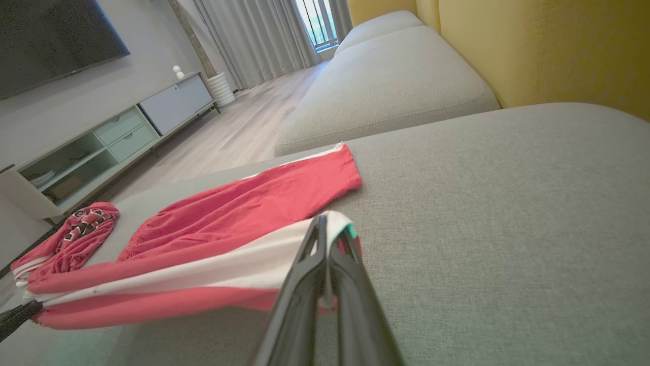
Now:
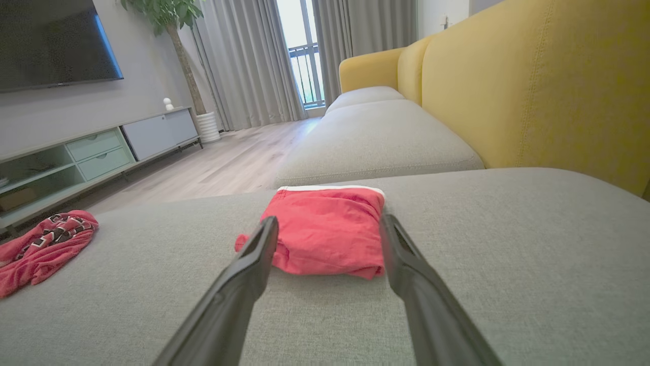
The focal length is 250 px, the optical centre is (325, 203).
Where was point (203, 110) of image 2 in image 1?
[213, 71]
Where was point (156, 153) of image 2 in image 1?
[177, 125]
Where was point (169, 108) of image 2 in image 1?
[180, 75]
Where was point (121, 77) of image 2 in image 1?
[127, 53]
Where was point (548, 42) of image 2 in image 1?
out of view
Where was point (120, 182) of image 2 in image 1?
[151, 158]
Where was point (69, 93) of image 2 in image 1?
[84, 79]
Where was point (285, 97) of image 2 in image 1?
[294, 42]
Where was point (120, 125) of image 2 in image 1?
[137, 103]
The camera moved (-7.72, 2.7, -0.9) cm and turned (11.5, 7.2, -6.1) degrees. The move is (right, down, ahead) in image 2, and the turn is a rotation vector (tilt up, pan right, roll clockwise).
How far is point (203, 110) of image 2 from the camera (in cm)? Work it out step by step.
Same point in image 1: (213, 71)
Lens distortion: small
Corrected for the turn = (213, 71) rotated by (-11.5, -7.2, 6.1) degrees = (197, 112)
Parallax in x = 197 - 203 = -6 px, too small to triangulate
Depth by eye ≈ 326.5 cm
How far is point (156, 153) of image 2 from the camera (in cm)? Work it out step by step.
Same point in image 1: (177, 125)
Lens distortion: small
Corrected for the turn = (177, 125) rotated by (-11.5, -7.2, 6.1) degrees = (147, 156)
Parallax in x = 147 - 156 = -9 px, too small to triangulate
Depth by eye ≈ 235.8 cm
